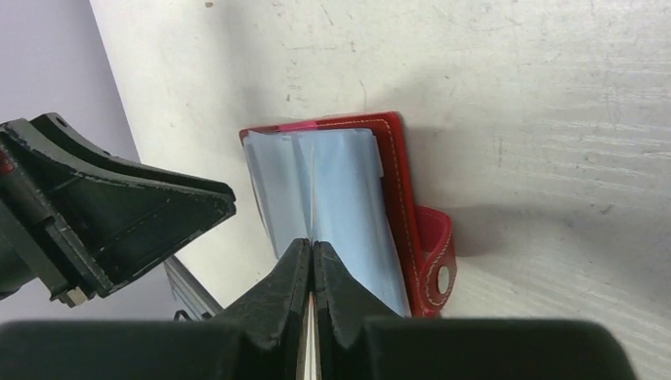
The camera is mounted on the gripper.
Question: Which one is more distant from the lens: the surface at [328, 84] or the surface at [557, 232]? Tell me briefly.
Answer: The surface at [328, 84] is deeper.

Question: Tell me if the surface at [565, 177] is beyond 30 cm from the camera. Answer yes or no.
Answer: no

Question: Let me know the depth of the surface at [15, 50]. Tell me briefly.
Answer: It's about 56.0 cm away.

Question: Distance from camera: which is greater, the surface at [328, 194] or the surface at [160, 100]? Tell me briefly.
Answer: The surface at [160, 100] is the farther one.

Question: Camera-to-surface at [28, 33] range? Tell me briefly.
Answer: Around 56.7 cm.

